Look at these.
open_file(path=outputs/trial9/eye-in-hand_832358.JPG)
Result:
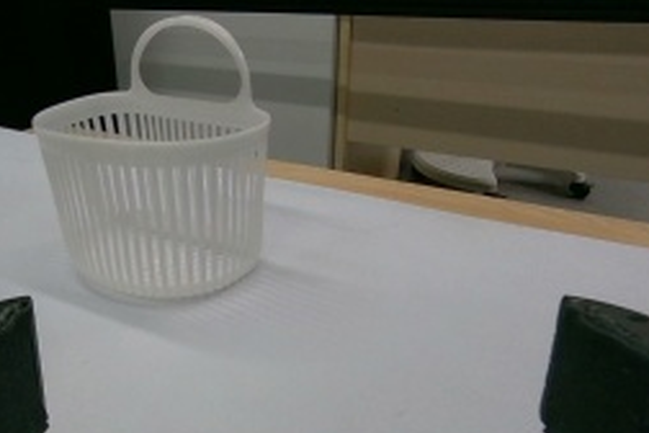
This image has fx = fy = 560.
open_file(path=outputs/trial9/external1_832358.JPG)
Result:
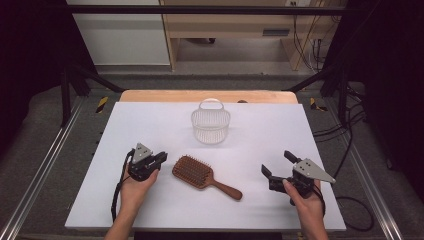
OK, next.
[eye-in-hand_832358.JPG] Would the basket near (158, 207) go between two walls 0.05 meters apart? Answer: no
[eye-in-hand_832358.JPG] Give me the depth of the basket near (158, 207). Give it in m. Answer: 0.289 meters
